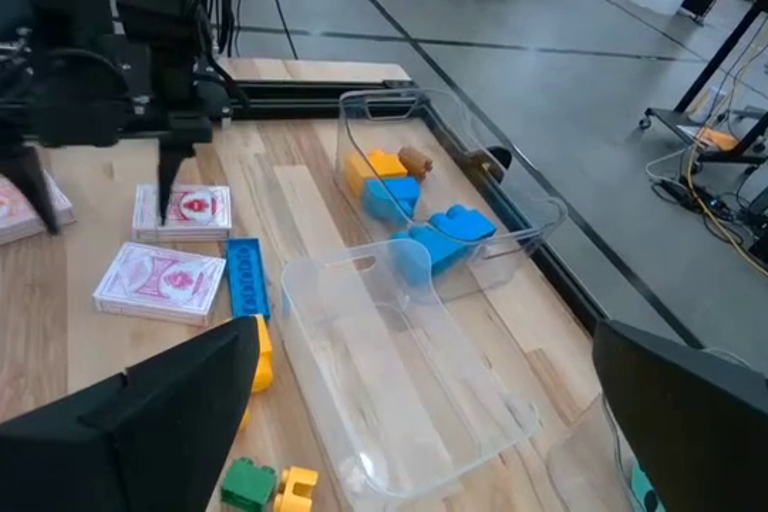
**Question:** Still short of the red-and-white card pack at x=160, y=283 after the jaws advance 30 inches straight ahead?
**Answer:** no

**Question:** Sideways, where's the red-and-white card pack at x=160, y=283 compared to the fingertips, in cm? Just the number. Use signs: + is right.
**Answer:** -20.8

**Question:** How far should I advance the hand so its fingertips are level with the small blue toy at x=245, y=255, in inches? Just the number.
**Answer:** 13.0

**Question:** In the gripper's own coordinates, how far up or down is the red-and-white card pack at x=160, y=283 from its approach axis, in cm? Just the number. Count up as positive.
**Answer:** -10.8

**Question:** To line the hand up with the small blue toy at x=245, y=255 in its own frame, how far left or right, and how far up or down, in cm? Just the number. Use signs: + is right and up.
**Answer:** (-14.8, -10.2)

